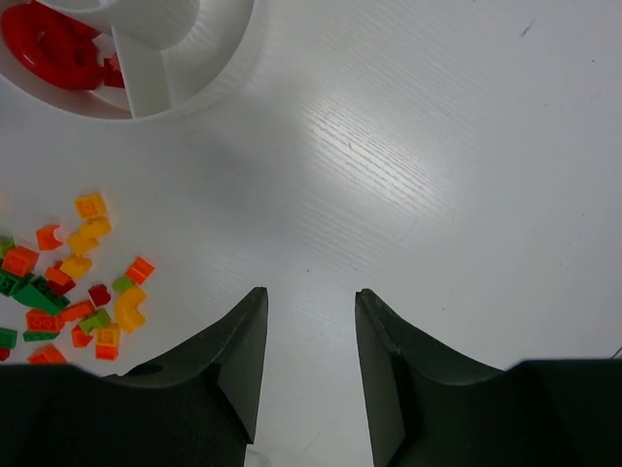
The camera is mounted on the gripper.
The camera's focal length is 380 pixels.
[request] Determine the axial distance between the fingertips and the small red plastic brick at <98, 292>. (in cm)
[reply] 9.0 centimetres
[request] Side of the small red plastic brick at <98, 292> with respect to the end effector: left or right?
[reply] Left
